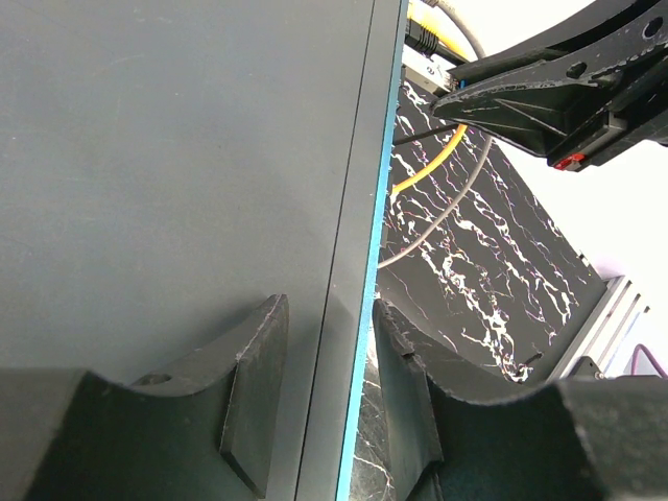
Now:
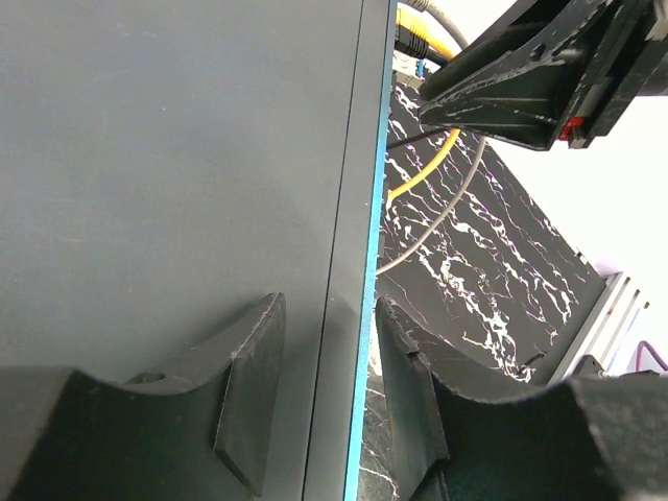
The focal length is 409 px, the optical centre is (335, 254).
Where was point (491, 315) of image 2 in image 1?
[490, 313]
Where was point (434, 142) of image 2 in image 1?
[441, 139]
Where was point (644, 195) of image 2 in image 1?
[649, 199]
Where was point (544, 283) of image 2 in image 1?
[545, 283]
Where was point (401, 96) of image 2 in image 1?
[409, 91]
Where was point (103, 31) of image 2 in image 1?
[120, 16]
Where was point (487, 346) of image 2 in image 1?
[486, 343]
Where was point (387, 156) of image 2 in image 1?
[394, 150]
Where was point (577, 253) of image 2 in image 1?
[580, 255]
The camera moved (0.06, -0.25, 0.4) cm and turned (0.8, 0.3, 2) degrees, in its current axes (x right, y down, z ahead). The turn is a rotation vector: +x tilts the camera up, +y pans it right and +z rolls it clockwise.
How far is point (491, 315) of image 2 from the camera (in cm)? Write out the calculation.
Match in image 1: (490, 313)
Lens distortion: small
With the camera's turn undone = (490, 313) rotated by (-0.8, -0.3, -2) degrees = (490, 313)
Disparity in y = 313 - 315 = -2 px, too small to triangulate
Depth by eye ≈ 60.7 cm
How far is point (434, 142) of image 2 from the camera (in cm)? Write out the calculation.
Match in image 1: (441, 139)
Lens distortion: small
With the camera's turn undone = (441, 139) rotated by (-0.8, -0.3, -2) degrees = (434, 142)
Disparity in x = 434 - 434 = 0 px, too small to triangulate
Depth by eye ≈ 67.3 cm
